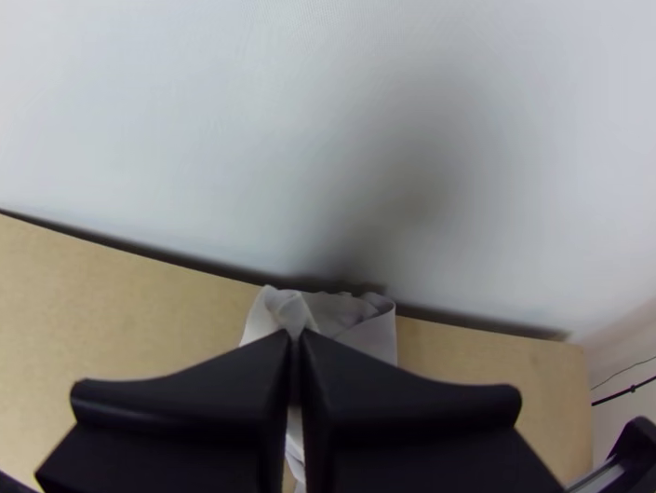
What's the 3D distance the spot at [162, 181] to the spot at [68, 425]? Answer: 214 mm.
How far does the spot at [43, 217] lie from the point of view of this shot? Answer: 229 mm.
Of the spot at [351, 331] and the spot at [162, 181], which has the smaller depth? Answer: The spot at [162, 181].
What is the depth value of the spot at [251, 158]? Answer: 207 mm.
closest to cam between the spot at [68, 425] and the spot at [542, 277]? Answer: The spot at [68, 425].
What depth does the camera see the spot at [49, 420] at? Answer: 152 mm.
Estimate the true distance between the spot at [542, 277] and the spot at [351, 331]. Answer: 292 mm.
